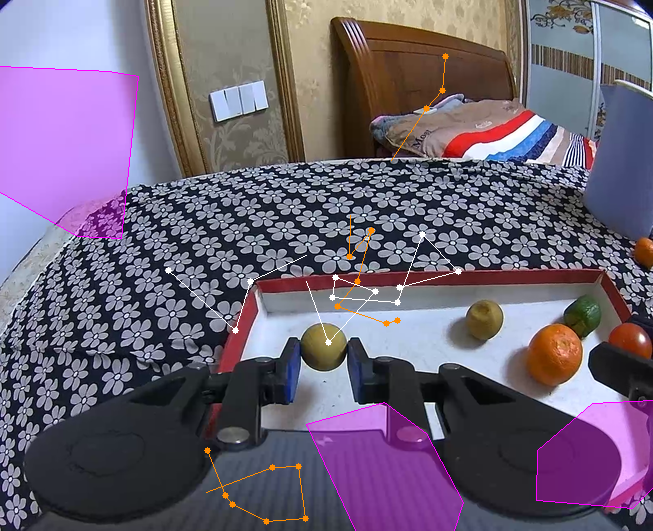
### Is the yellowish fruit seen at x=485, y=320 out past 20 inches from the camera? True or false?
False

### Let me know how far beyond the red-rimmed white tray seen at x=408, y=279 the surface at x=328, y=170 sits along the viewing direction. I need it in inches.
About 10.2 inches

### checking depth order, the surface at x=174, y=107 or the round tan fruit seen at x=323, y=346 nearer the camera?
The round tan fruit seen at x=323, y=346

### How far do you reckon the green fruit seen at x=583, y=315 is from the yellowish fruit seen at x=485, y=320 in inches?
About 3.7 inches

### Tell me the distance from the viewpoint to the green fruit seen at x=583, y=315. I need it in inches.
About 6.9 inches

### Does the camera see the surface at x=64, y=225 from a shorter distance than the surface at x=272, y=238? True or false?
False

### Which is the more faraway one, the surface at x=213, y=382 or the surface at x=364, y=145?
The surface at x=364, y=145

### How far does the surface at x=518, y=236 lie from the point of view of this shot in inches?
About 12.1 inches

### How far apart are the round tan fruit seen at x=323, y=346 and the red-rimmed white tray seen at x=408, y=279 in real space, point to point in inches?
About 4.0 inches

